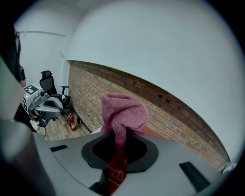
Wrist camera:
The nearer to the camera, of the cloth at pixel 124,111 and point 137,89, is the cloth at pixel 124,111.
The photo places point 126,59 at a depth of 15.1 in.
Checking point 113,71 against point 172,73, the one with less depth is point 172,73.
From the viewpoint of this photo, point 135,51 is 13.4 in away.
